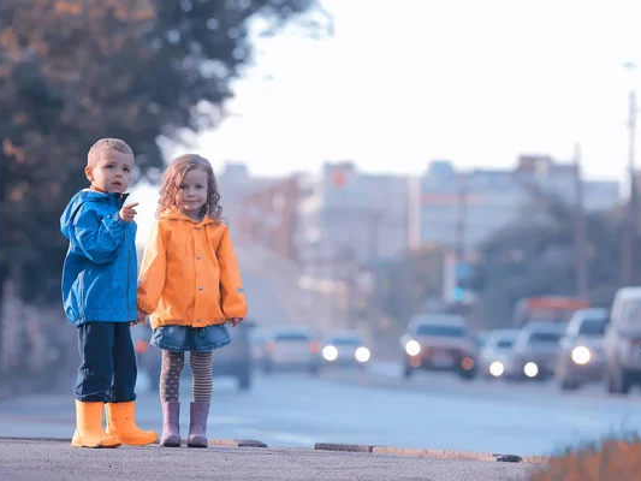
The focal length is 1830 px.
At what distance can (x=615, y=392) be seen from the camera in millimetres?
34272

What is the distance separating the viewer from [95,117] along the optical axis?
30.9m

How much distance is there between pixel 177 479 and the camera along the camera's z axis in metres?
7.85

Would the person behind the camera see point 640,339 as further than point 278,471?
Yes

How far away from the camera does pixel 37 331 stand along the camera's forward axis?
45.4 m

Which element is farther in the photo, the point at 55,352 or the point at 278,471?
the point at 55,352

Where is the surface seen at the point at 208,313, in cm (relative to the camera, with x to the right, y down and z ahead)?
(-60, 39, 979)

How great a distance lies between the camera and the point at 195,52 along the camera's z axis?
117ft

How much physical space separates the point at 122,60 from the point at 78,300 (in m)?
22.9

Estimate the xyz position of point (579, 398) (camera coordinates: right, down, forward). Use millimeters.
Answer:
(4536, 2775, 31998)

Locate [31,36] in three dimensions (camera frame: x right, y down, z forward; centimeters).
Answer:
(-491, -347, 3110)

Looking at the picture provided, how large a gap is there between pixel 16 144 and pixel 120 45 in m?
3.26

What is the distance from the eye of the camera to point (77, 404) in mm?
9353

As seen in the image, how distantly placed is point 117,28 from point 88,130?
76.3 inches

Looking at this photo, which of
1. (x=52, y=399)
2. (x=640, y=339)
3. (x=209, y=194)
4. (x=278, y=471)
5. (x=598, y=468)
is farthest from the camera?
(x=640, y=339)

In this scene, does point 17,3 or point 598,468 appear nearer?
point 598,468

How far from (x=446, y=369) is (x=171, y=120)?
50.2 ft

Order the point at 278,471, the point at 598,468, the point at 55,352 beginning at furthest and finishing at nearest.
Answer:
the point at 55,352, the point at 278,471, the point at 598,468

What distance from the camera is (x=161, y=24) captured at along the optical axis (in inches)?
1364

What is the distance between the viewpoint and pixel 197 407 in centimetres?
1000

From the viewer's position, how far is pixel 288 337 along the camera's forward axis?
55.9m

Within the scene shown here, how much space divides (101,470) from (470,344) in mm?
39692

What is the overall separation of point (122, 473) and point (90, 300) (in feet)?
5.15
